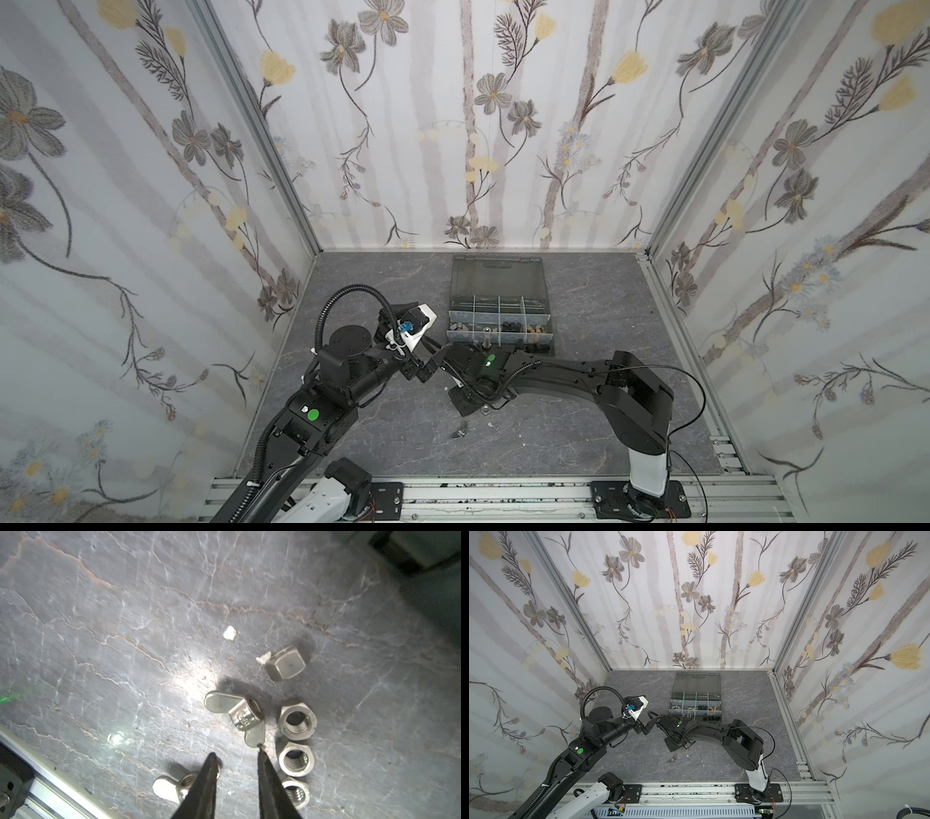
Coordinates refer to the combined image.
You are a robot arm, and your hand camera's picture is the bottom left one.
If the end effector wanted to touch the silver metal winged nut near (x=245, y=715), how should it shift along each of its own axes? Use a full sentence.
For the jaws to reach the silver metal winged nut near (x=245, y=715), they need to travel 8 millimetres to the right, 10 millimetres up and 26 millimetres forward.

